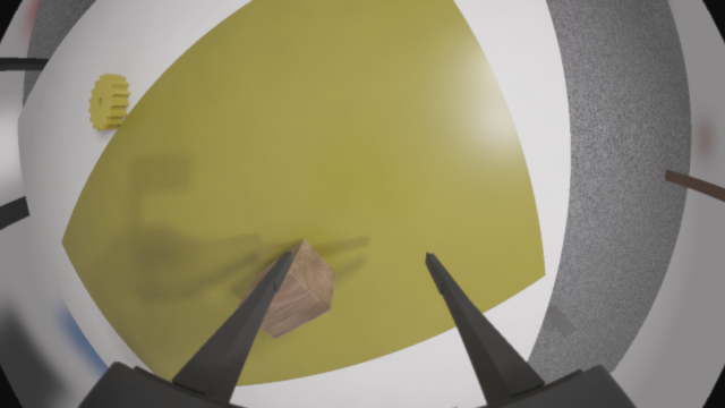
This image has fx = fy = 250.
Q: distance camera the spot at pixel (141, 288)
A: 0.198 m.
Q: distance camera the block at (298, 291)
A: 0.139 m.
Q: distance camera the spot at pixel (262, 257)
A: 0.183 m.
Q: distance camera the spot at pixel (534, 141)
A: 0.159 m.
